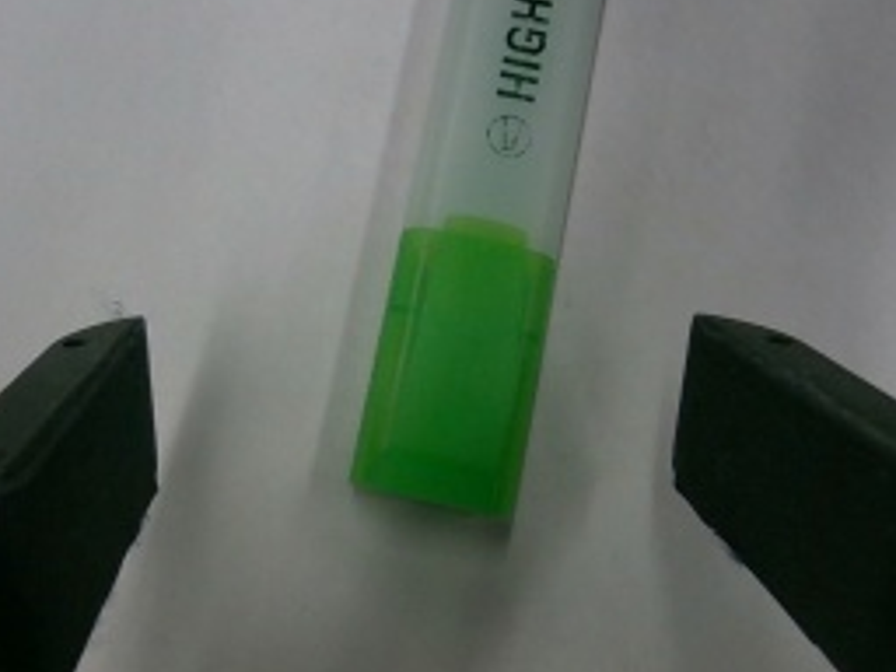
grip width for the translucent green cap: 23 mm.
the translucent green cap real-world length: 42 mm.
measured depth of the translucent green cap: 108 mm.
